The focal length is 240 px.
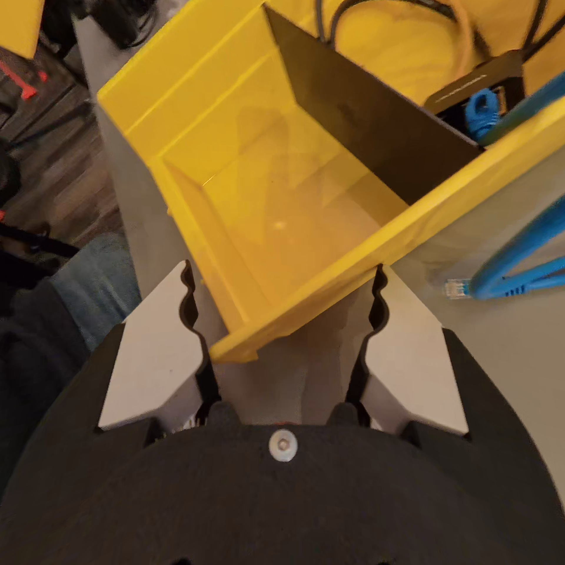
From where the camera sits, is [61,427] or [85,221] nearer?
[61,427]

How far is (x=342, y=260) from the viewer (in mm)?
102

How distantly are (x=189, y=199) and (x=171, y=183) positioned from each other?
0.019m

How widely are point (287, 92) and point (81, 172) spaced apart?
7.037 ft

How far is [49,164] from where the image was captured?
1.859m

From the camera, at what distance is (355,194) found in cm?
19.0

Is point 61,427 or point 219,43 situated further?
point 219,43

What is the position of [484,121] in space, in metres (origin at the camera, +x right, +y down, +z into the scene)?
(0.104, -0.083, 0.122)

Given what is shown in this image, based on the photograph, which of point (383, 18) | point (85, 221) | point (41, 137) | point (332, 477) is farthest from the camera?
point (41, 137)

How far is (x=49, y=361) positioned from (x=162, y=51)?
26.8 cm

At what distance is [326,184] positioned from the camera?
20.0cm

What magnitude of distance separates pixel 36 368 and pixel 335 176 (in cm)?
30.2

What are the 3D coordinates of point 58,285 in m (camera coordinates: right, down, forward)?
(-0.258, 0.003, 0.273)

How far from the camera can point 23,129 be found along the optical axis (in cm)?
215.3

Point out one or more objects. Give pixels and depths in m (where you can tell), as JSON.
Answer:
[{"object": "blue ethernet cord", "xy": [519, 253]}, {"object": "divider", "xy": [367, 122], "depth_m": 0.153}, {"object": "black switch", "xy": [477, 82], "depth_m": 0.135}, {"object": "blue plug", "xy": [480, 110], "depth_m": 0.127}]

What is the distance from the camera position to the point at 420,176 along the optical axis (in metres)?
0.142

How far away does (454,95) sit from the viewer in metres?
0.141

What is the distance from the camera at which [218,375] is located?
0.643 ft
